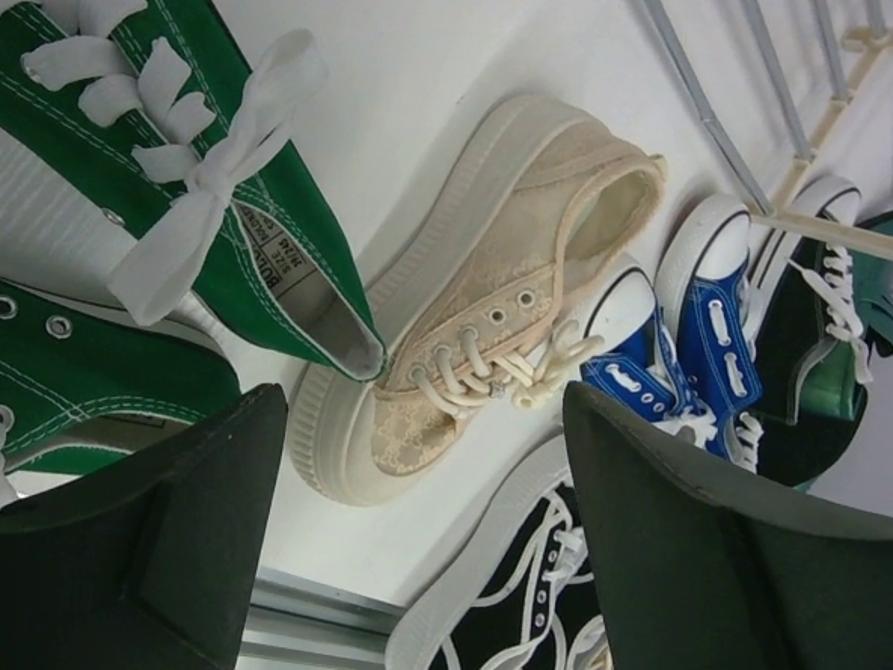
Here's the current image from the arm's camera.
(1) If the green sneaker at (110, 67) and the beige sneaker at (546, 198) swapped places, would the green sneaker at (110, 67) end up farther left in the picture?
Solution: no
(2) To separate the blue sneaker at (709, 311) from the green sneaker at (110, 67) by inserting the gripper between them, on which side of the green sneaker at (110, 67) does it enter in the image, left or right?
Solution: right
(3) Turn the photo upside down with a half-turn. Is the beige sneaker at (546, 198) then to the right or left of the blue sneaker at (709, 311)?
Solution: right
